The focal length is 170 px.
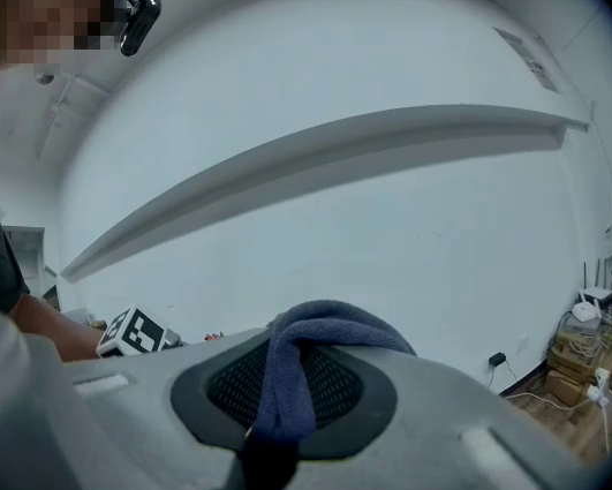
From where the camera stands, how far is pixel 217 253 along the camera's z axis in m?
0.70

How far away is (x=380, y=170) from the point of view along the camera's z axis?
0.60 metres

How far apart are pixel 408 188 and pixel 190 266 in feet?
3.26

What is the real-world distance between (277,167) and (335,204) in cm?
27.9

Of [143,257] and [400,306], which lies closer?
[400,306]

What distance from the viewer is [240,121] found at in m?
0.51

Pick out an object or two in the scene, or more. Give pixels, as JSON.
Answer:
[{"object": "cloth", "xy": [329, 323]}]

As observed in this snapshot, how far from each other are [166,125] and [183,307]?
2.985 ft

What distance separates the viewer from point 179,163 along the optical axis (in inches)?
21.70

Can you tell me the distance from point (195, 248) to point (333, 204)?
0.65 meters

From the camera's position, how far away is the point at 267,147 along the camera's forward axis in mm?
524

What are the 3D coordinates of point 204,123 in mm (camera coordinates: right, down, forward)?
(-390, -479, 534)

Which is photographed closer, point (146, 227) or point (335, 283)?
point (335, 283)

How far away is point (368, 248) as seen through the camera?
61.0 centimetres

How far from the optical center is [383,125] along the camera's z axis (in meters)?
0.52

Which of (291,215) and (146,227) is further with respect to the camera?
(146,227)

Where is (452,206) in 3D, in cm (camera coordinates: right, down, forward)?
(56.3, -14.3, 55.9)

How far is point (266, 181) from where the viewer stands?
66.5 cm
